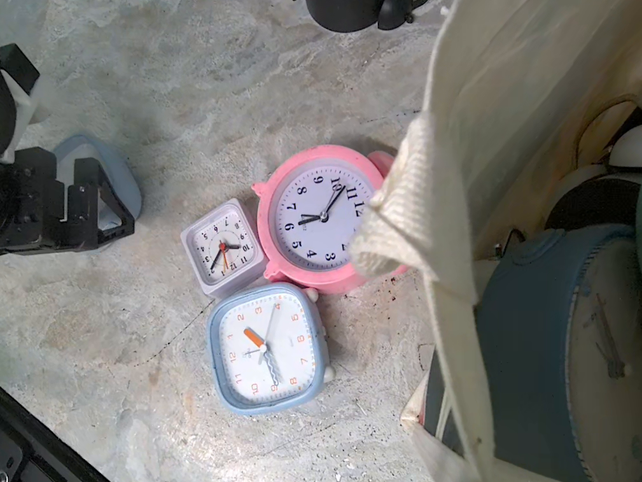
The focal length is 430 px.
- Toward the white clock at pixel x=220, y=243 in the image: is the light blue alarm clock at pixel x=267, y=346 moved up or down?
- up
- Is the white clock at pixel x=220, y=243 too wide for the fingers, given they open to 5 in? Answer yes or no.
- no
